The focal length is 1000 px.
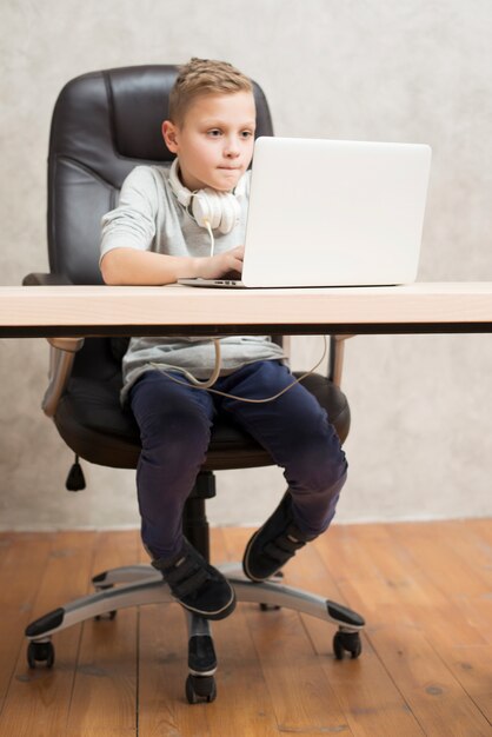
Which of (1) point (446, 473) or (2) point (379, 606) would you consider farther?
(1) point (446, 473)

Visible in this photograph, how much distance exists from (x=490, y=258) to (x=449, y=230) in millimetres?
136

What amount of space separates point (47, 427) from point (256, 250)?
5.00ft

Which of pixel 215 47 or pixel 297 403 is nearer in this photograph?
pixel 297 403

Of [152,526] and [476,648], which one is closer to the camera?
[152,526]

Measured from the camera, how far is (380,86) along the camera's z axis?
8.32ft

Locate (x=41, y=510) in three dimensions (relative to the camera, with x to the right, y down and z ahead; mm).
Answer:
(-529, 367, 2598)

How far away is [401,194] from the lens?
1.25 m

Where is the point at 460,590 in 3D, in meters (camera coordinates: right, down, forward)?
(0.47, 0.48, 2.18)

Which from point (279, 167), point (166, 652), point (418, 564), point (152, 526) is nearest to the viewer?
point (279, 167)

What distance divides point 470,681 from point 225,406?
2.09 ft

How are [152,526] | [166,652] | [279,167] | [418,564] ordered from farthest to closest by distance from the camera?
[418,564] → [166,652] → [152,526] → [279,167]

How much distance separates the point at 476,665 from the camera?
5.87ft

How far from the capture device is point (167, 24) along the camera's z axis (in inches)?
96.3

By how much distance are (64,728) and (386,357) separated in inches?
55.4

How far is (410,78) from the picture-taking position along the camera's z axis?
2.55 m

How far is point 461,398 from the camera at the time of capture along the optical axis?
2699 millimetres

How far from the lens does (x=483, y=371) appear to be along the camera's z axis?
2699mm

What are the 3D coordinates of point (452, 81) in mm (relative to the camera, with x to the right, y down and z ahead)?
(529, -733, 2566)

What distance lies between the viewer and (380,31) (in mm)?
2514

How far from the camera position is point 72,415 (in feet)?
5.43

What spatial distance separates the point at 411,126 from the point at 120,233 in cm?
124

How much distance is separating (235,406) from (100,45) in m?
1.20
